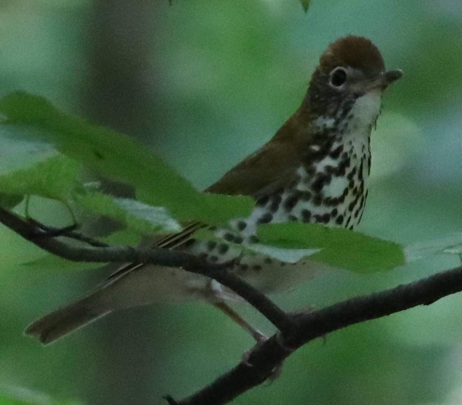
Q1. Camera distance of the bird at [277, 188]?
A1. 44.0cm

